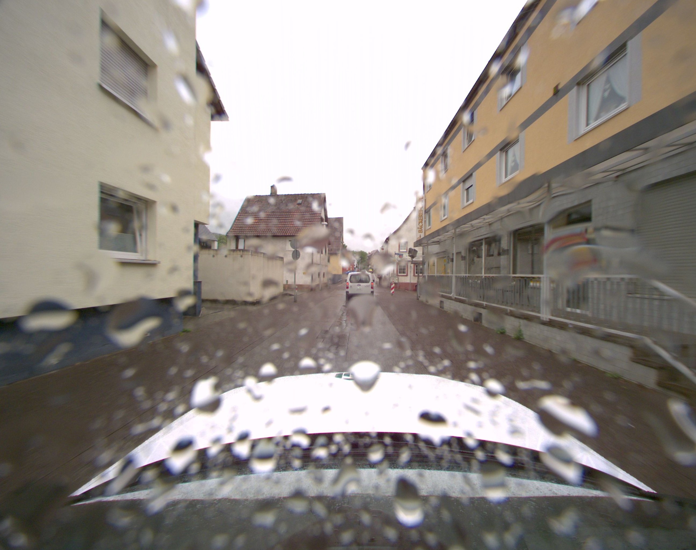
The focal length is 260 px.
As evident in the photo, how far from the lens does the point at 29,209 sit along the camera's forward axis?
3355 mm

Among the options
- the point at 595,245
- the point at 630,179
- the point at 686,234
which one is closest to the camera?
the point at 686,234

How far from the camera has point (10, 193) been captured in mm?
3158

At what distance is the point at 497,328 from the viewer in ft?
21.8

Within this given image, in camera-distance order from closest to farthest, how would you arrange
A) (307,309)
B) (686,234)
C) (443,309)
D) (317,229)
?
(686,234) → (443,309) → (307,309) → (317,229)

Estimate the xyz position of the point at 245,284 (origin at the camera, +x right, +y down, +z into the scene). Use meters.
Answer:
(-5.14, 0.50, 12.46)

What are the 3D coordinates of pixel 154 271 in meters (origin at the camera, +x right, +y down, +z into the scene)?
(-4.12, -0.04, 5.41)

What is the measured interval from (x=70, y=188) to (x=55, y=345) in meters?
2.26

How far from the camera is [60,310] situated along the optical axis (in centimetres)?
372

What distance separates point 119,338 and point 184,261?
215 centimetres

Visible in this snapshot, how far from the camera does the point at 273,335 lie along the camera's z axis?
671 centimetres

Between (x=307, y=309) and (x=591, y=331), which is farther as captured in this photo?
(x=307, y=309)

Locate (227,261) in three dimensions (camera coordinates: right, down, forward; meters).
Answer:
(-6.01, -0.57, 12.44)

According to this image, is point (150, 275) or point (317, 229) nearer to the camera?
point (150, 275)

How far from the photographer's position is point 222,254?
12.1 meters

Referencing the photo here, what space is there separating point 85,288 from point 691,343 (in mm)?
8831

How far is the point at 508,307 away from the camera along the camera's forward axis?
6497 millimetres

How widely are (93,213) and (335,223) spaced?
40.2 meters

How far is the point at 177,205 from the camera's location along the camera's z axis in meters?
6.07

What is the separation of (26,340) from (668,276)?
32.0 feet

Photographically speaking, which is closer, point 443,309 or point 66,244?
point 66,244

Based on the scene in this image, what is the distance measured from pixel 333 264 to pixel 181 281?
3388cm

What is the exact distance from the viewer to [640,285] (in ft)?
16.0
